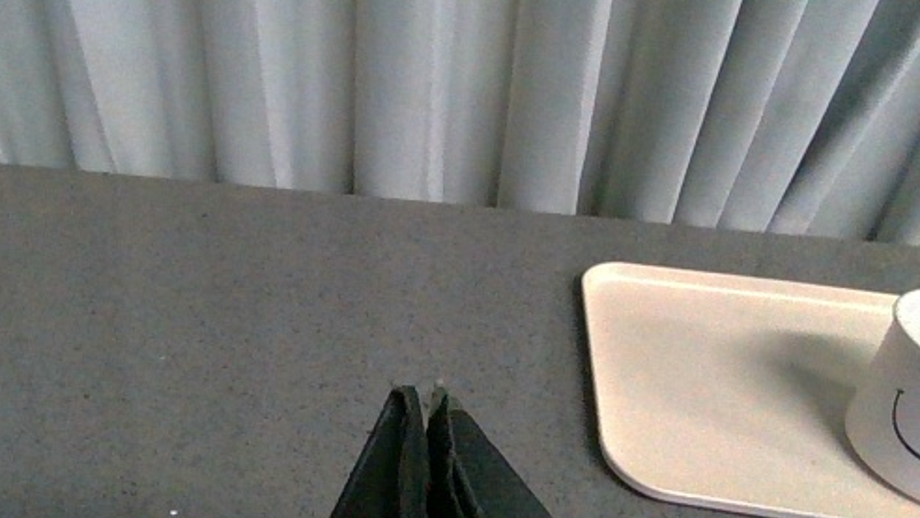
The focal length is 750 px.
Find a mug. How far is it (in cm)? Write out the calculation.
Pixel: (917, 402)
Edges: (897, 300), (897, 490)
Apparent size = 490 − 300 = 190 px
True size ≈ 10.3 cm
Distance from the camera = focal length × true size / apparent size = 750 × 10.3 / 190 = 40.7 cm
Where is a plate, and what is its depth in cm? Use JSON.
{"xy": [705, 395], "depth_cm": 47.1}
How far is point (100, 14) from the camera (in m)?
0.64
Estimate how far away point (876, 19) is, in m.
0.55
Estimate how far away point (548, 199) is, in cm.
68.3
